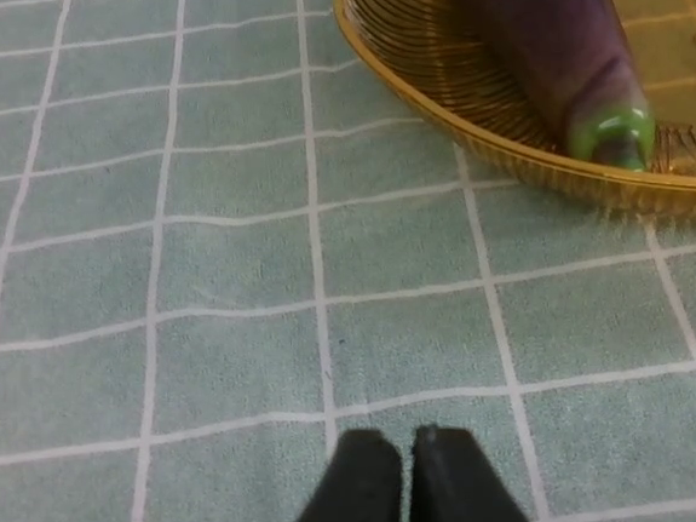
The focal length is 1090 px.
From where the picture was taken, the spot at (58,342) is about 31 centimetres away.
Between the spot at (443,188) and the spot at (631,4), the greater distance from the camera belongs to the spot at (631,4).
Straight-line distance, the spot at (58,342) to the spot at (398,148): 12 centimetres.
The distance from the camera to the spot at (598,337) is 29 centimetres.
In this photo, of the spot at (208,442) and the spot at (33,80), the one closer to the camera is the spot at (208,442).
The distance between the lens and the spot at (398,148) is 35 centimetres.
